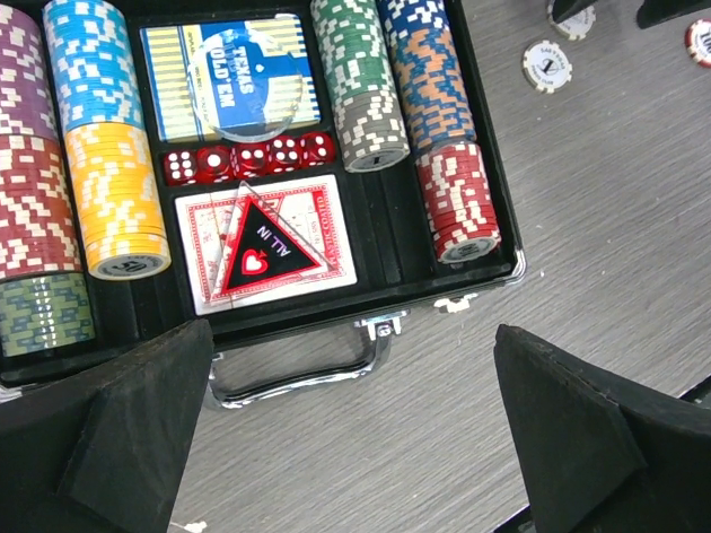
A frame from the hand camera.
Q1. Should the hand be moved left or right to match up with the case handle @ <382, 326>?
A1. right

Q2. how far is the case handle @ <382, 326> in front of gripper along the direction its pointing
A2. approx. 0.072 m

